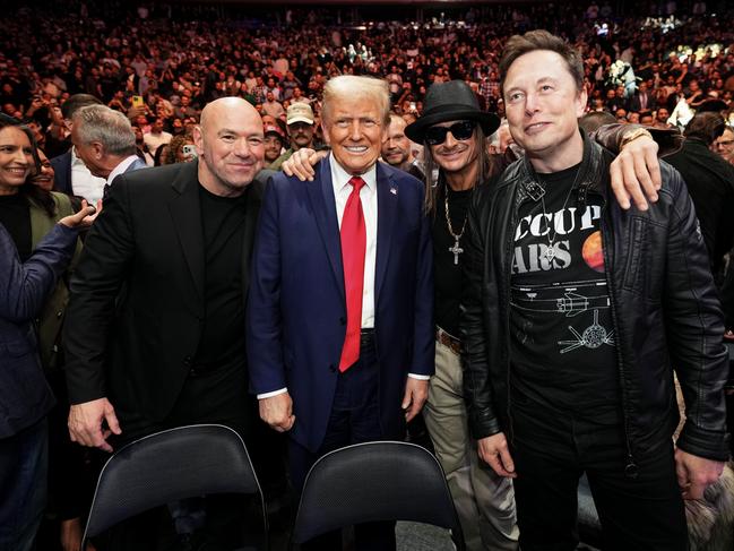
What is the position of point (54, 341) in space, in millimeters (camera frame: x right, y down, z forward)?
(-1452, 305, 2199)

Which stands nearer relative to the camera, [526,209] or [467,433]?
[526,209]

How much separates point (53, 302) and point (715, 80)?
15.8m

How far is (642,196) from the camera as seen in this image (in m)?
1.35

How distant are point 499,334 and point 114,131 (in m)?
2.38

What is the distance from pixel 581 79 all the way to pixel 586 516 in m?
1.91

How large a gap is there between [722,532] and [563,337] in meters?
1.11

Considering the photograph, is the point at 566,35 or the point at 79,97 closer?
the point at 79,97

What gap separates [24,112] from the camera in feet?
29.7

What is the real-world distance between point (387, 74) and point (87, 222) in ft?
61.2

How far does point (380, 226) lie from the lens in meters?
1.84

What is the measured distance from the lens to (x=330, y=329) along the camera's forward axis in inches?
71.1

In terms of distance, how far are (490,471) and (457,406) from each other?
30 cm

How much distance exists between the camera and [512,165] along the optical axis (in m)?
1.68

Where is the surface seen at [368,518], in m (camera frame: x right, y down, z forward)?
(0.00, 0.81, 1.57)

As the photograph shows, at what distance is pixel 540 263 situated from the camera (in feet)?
5.01

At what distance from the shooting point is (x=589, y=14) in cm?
2309

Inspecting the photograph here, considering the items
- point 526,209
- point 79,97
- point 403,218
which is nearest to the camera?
point 526,209

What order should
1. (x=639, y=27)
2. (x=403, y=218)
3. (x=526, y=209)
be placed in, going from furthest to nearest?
1. (x=639, y=27)
2. (x=403, y=218)
3. (x=526, y=209)

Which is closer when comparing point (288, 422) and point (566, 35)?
point (288, 422)

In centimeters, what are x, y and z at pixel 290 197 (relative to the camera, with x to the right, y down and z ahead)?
(-29, -30, 181)

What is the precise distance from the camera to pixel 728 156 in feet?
13.6

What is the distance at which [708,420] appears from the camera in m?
1.44
